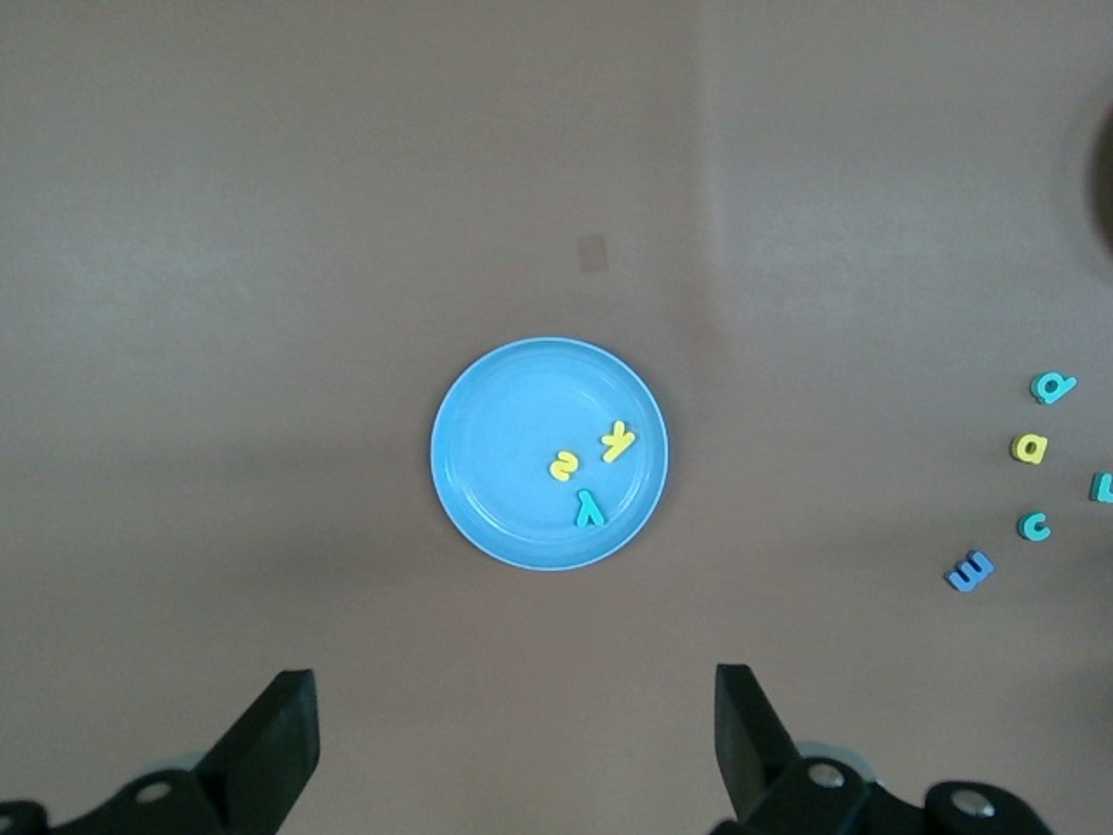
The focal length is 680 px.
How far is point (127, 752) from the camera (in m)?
0.620
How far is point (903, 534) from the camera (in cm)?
60.1
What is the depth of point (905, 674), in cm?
61.8
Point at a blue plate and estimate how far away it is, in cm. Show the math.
Location: (543, 399)
Endpoints: (432, 454), (666, 454)
Apparent size = 666 - 432 = 234 px
Real size ≈ 19.8 cm
Depth = focal length · real size / apparent size = 680 · 19.8 / 234 = 57.5 cm
